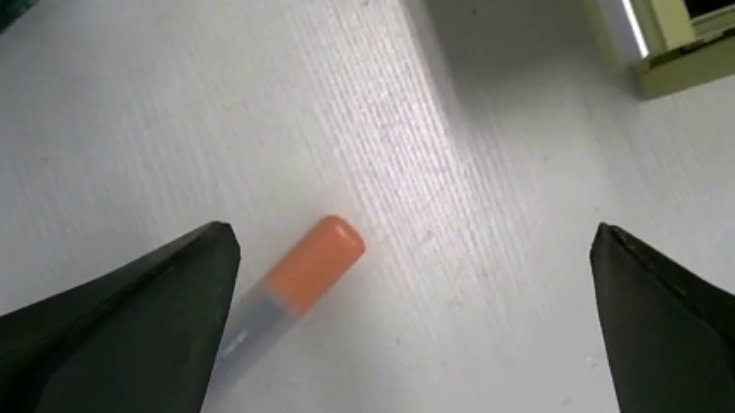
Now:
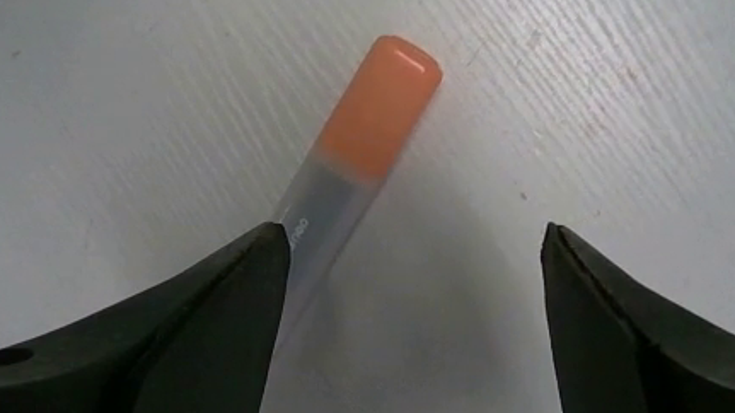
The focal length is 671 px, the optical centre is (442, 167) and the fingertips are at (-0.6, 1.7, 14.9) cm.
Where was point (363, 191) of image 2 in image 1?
[289, 317]
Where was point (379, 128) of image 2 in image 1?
[313, 275]
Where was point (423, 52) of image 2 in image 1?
[354, 230]
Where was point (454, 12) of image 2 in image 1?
[379, 207]
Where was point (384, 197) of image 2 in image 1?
[298, 327]
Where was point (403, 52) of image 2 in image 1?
[341, 227]
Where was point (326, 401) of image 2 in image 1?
out of view
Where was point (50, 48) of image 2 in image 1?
[74, 160]
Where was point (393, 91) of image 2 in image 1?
[329, 251]
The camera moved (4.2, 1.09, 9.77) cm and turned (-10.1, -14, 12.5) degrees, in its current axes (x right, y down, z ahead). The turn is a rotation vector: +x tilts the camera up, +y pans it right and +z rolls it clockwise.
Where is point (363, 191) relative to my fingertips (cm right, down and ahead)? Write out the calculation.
Match in image 1: (289, 317)
Lens distortion: small
Without the rotation = (289, 317) rotated by (10.1, 14, -12.5) degrees = (478, 205)
Disparity in x = 478 - 363 = 115 px
Pixels from centre = 478 - 442 = 36 px
Depth = (focal length * move right - pixels from centre * move ahead) / disparity = (671 * 4.2 - 36 * 9.77) / 115 = (2818.2 - 351.72) / 115 = 2466.48 / 115 = 21.4 cm
Right of the camera = (x - centre x) * depth / focal length = (363 - 442) * 21.4 / 671 = -2.5 cm
Down from the camera = (y - centre y) * depth / focal length = (191 - 167) * 21.4 / 671 = 0.8 cm
Offset = (right, down, depth) - fingertips = (-2.5, 0.8, 21.4) - (-0.6, 1.7, 14.9) = (-1.9, -0.9, 6.5) cm
Between the fingers? no
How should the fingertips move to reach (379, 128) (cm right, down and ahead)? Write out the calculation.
Match in image 1: (313, 275)
Lens distortion: small
Without the rotation = (313, 275) rotated by (10.1, 14, -12.5) degrees = (491, 162)
Disparity in x = 491 - 379 = 112 px
Pixels from centre = 491 - 442 = 49 px
Depth = (focal length * move right - pixels from centre * move ahead) / disparity = (671 * 4.2 - 49 * 9.77) / 112 = (2818.2 - 478.73) / 112 = 2339.47 / 112 = 20.9 cm
Right of the camera = (x - centre x) * depth / focal length = (379 - 442) * 20.9 / 671 = -2.0 cm
Down from the camera = (y - centre y) * depth / focal length = (128 - 167) * 20.9 / 671 = -1.2 cm
Offset = (right, down, depth) - fingertips = (-2.0, -1.2, 20.9) - (-0.6, 1.7, 14.9) = (-1.4, -2.9, 6.0) cm
Between the fingers? no
